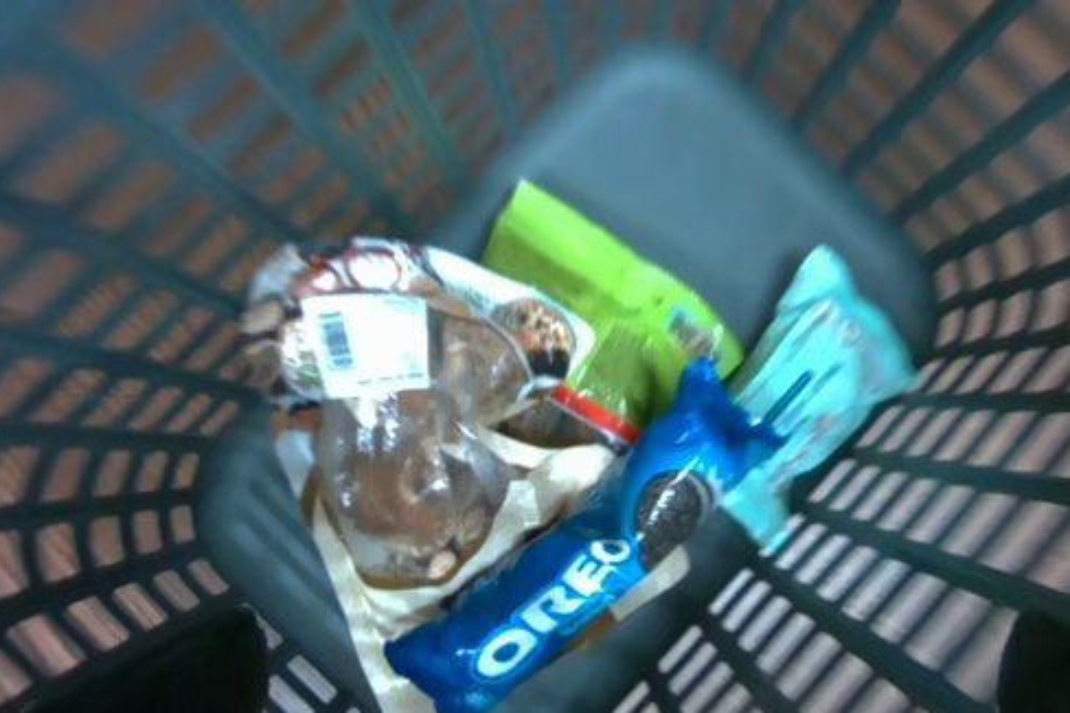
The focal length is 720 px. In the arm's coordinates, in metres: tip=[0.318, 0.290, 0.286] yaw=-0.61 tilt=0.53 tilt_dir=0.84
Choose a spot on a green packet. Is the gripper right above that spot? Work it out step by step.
Green packet: at (555, 251)
Spot straight below the gripper: (585, 512)
Offset right in the image ~ -0.016 m
Offset up in the image ~ 0.122 m
Image right, in the arm's axes = (cos(yaw), sin(yaw)) = (cos(-0.61), sin(-0.61)) = (0.820, -0.573)
Image up, in the arm's axes = (-sin(yaw), cos(yaw)) = (0.573, 0.820)
Move = offset right * image right + offset up * image up = -0.016 * (0.820, -0.573) + 0.122 * (0.573, 0.820) = (0.057, 0.109) m
Goal = tip + move = (0.318, 0.290) + (0.057, 0.109) = (0.375, 0.399) m
Length of the move = sqrt(0.057**2 + 0.109**2) = 0.123 m
Lined up (within 0.02 m)? 0.123 >= 0.02, so no
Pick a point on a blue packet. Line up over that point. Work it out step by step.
Blue packet: at (468, 657)
Spot straight below the gripper: (585, 512)
Offset right in the image ~ -0.046 m
Offset up in the image ~ -0.058 m
Image right, in the arm's axes = (cos(yaw), sin(yaw)) = (cos(-0.61), sin(-0.61)) = (0.820, -0.573)
Image up, in the arm's axes = (-sin(yaw), cos(yaw)) = (0.573, 0.820)
Move = offset right * image right + offset up * image up = -0.046 * (0.820, -0.573) + (-0.058) * (0.573, 0.820) = (-0.071, -0.021) m
Goal = tip + move = (0.318, 0.290) + (-0.071, -0.021) = (0.247, 0.269) m
Length of the move = sqrt((-0.071)**2 + (-0.021)**2) = 0.074 m
Lined up before moving (within 0.02 m)? 0.074 >= 0.02, so no
